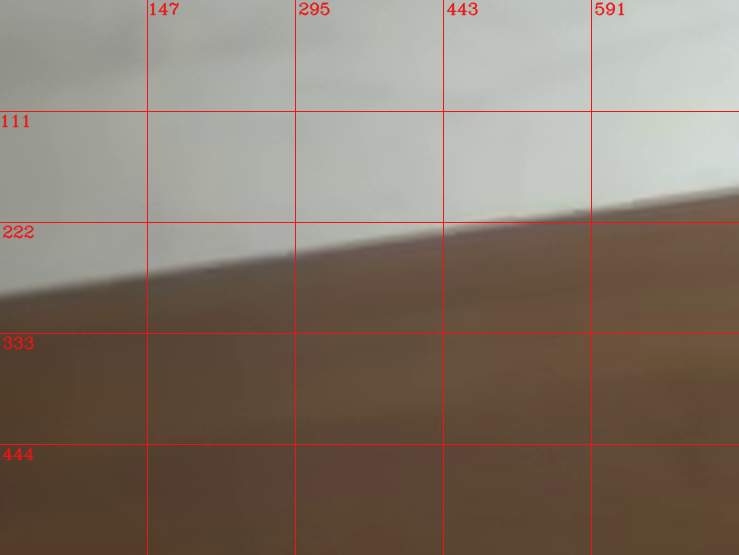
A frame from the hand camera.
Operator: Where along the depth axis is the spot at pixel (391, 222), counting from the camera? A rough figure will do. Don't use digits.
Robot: Sixty-three centimetres
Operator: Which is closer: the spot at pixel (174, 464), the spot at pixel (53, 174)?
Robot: The spot at pixel (174, 464)
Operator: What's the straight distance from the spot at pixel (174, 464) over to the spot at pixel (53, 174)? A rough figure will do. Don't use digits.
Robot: Twenty centimetres
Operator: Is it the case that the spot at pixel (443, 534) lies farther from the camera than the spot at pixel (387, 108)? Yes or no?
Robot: No
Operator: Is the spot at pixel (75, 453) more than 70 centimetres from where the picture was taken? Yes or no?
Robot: No
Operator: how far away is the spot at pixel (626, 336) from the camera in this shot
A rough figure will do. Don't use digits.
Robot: Fifty-two centimetres
